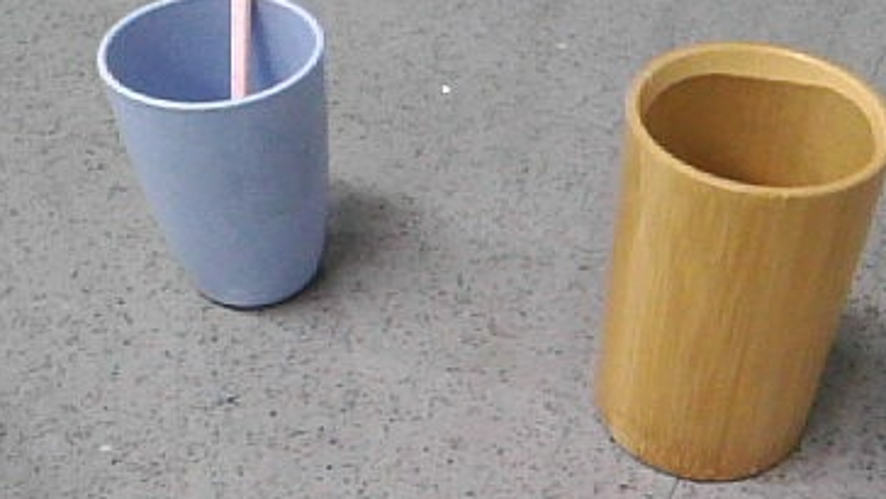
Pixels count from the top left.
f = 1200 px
| the bamboo holder @ (760, 147) width, estimated | 8 cm |
| the bamboo holder @ (760, 147) tip-to-tip length | 15 cm |
